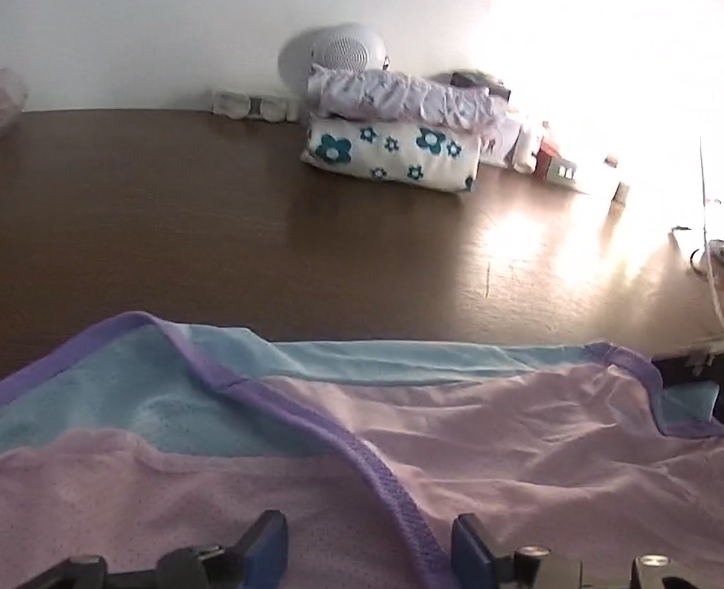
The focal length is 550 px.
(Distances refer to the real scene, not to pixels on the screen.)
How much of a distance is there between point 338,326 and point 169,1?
0.529 meters

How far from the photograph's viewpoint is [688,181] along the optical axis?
67.2 centimetres

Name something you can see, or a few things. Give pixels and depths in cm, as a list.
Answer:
- pink vest (519, 453): 20.5 cm
- dark wooden table (148, 246): 30.9 cm

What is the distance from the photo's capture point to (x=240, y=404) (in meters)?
0.201

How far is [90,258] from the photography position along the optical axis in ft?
0.947

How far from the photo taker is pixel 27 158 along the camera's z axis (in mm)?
429

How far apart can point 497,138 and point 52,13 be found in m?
0.568

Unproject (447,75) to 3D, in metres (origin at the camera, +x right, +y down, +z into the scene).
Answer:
(0.103, -0.276, 0.641)

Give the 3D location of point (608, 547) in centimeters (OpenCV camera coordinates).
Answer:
(8.7, 8.6, 16.4)

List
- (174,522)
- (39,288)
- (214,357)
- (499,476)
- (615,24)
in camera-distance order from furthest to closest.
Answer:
(615,24), (39,288), (214,357), (499,476), (174,522)

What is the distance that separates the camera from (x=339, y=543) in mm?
155

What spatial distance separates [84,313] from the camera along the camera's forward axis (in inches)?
9.53

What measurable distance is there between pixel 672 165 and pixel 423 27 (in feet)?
1.319

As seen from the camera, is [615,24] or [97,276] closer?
[97,276]

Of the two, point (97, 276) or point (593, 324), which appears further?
point (593, 324)

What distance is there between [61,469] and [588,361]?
25.1 centimetres

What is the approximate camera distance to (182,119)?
57.5cm

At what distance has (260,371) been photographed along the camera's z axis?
21.7cm
